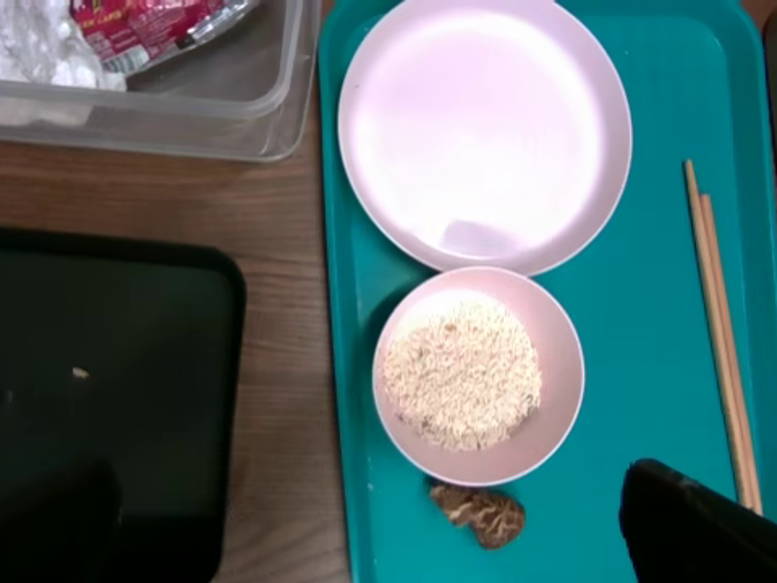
Q1. How far does the hand need to go straight ahead to be even with the black tray at column 31, row 404?
A1. 171 mm

Q2. How much more forward travel do the fingers need to be level with the wrapper at column 152, row 25?
A2. 247 mm

Q3. To get the wrapper at column 152, row 25 straight ahead of the gripper, up or down in its camera view?
A3. up

Q4. How far across, left or right, is the wrapper at column 152, row 25 from the jaws?
A4. left: 119 mm

Q5. Which direction and how far sideways to align the fingertips with the black tray at column 31, row 404?
A5. left: 197 mm

